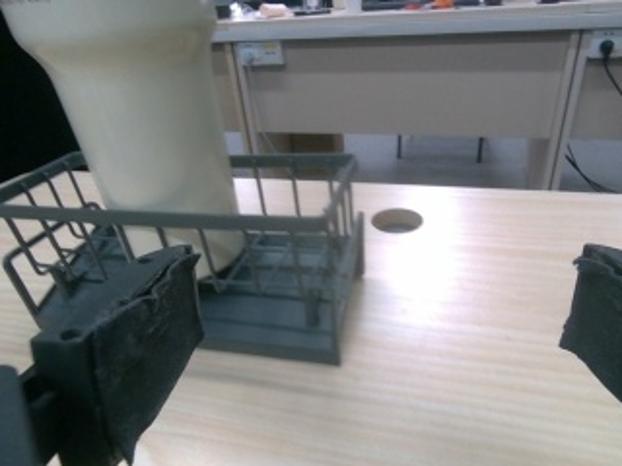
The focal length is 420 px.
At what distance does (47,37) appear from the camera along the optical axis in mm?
196

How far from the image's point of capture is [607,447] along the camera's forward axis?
19.9 cm

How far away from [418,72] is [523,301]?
52.82 inches

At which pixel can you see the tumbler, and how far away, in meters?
[137, 107], 0.220 meters

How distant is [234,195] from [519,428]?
21.8 centimetres

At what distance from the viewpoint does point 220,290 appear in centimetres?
30.1

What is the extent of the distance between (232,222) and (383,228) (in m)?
0.21

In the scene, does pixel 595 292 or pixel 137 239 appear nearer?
pixel 595 292

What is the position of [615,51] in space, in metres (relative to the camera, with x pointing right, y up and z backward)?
(0.932, 0.558, -1.216)

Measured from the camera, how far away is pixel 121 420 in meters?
0.07

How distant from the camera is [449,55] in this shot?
139.7cm

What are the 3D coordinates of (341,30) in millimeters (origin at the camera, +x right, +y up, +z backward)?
(106, 699, -1445)

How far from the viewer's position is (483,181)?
6.191 feet

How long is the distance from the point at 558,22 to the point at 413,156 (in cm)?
106.9

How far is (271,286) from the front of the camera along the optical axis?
303mm

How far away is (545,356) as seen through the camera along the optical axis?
0.25m

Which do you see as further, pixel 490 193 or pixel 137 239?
pixel 490 193
